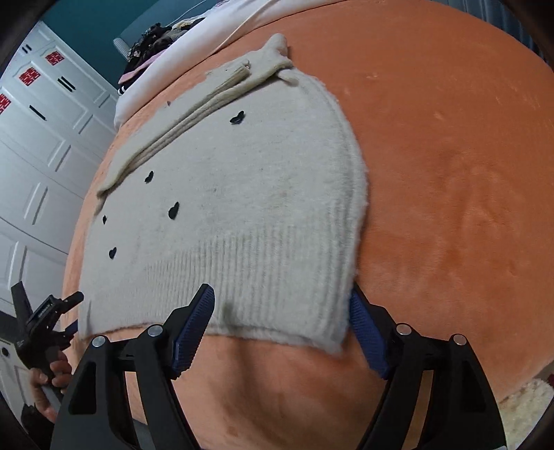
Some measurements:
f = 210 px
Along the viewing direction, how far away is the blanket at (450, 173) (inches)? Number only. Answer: 3.8
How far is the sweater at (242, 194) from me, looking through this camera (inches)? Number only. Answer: 6.2
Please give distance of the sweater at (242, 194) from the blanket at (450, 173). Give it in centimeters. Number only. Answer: 14.6
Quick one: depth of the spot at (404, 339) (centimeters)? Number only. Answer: 6.1
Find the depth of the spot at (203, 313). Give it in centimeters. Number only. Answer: 9.4
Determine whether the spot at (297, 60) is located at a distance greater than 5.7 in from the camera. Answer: yes
